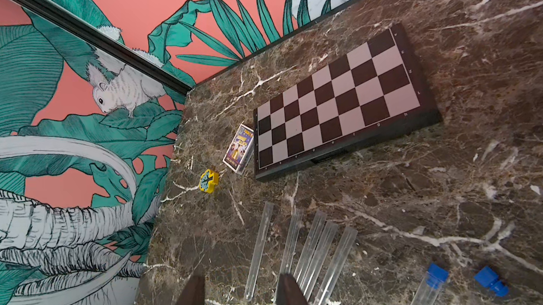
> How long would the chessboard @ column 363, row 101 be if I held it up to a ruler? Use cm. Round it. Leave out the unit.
27
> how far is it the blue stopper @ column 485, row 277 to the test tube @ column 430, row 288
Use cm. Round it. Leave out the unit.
5
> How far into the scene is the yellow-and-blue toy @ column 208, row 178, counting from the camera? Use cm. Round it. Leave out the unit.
59
